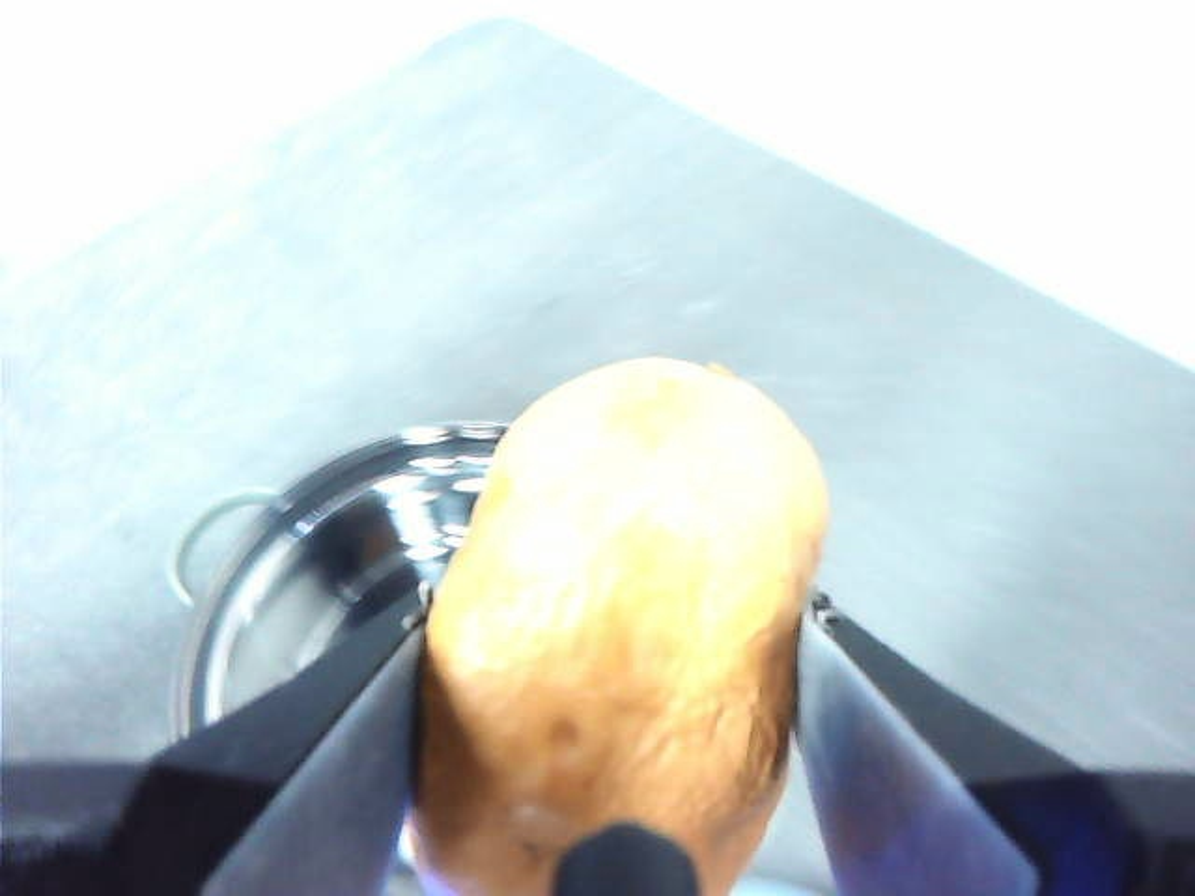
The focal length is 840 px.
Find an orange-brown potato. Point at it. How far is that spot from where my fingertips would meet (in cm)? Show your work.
Where the fingertips would meet: at (611, 607), depth ≈ 13.4 cm
Orange-brown potato: at (611, 626), depth ≈ 11.9 cm
Ahead = object depth - fingertip depth = 11.9 - 13.4 = -1.5 cm
Right of the fingertips ≈ 0.0 cm
Down from the fingertips ≈ 0.0 cm
Distance = sqrt(ahead^2 + right^2 + down^2) = sqrt((-1.5)^2 + 0.0^2 + 0.0^2) = 1.5 cm
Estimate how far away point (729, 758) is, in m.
0.124
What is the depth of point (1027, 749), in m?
0.089
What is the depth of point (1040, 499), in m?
0.556
